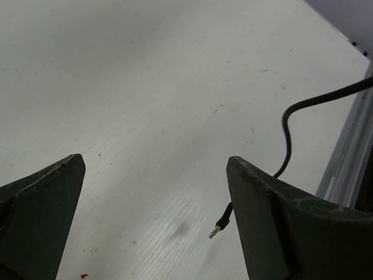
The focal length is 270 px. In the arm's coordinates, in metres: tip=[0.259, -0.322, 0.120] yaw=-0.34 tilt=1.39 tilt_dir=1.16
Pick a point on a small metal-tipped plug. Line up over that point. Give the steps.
Small metal-tipped plug: pixel (218, 225)
Spot straight below the gripper: (118, 201)
Offset right in the picture ≈ 0.097 m
Offset up in the picture ≈ -0.016 m
Picture right, in the arm's axes = (cos(yaw), sin(yaw)) = (cos(-0.34), sin(-0.34)) = (0.943, -0.333)
Picture up, in the arm's axes = (-sin(yaw), cos(yaw)) = (0.333, 0.943)
Move = offset right × picture right + offset up × picture up = 0.097 × (0.943, -0.333) + (-0.016) × (0.333, 0.943) = (0.086, -0.047) m
Goal = tip + move = (0.259, -0.322) + (0.086, -0.047) = (0.345, -0.369) m
Length of the move = √(0.086² + (-0.047)²) = 0.098 m
Lined up before moving (within 0.02 m)? 0.098 ≥ 0.02, so no
